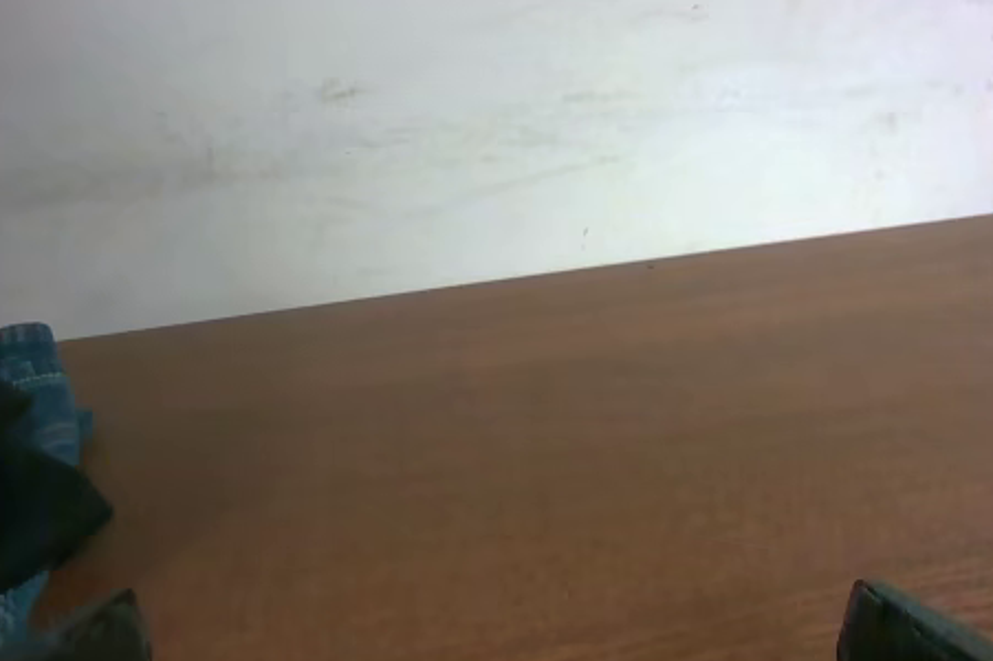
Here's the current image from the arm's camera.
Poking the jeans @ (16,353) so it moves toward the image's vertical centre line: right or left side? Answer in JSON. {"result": "left"}
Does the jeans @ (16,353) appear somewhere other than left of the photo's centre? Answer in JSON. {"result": "no"}
